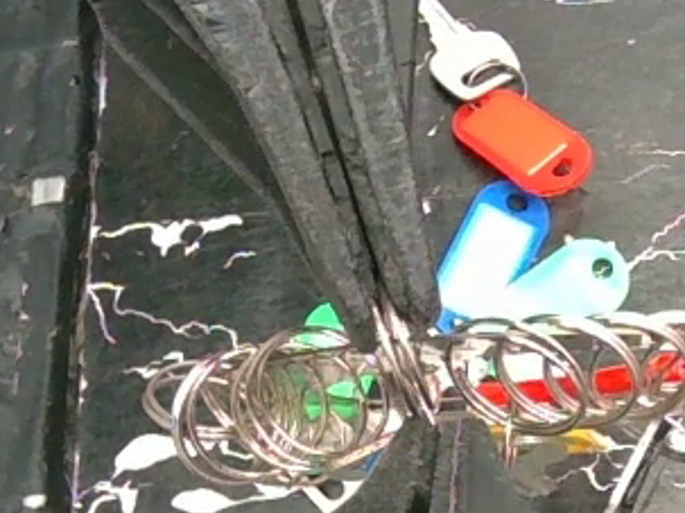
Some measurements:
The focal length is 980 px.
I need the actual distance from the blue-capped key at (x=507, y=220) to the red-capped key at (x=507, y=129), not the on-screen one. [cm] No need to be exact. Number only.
3
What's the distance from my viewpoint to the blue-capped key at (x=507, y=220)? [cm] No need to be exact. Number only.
27
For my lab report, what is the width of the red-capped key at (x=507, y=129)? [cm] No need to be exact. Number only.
2
